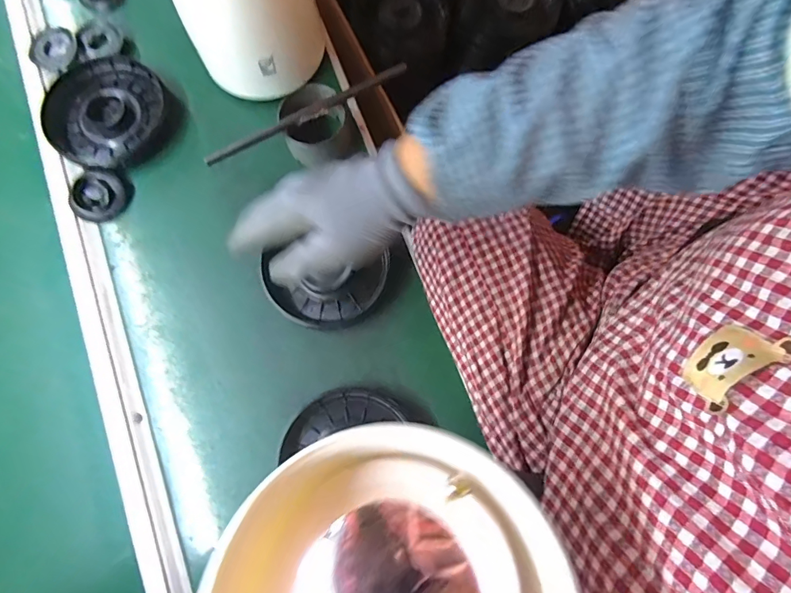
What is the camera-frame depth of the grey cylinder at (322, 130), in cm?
49.6
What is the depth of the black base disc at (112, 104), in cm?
51.8
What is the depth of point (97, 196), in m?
0.486
